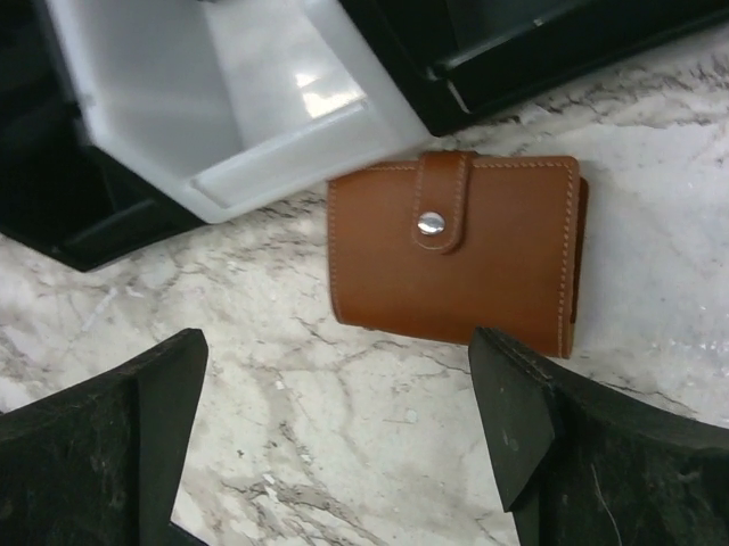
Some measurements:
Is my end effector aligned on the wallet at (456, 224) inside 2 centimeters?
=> No.
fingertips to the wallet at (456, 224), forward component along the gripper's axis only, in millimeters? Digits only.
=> 55
